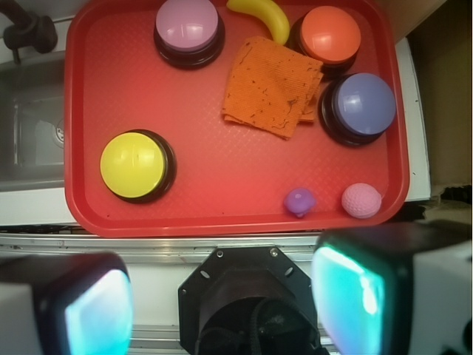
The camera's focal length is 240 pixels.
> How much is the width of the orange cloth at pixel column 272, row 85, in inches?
3.8 inches.
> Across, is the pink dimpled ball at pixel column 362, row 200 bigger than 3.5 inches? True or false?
False.
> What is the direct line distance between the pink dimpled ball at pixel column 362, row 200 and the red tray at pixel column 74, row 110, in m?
0.348 metres.
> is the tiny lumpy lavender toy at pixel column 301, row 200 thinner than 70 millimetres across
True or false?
True.
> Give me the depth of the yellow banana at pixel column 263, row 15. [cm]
28.3 centimetres.
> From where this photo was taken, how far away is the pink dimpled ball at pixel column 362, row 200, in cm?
26.0 centimetres.
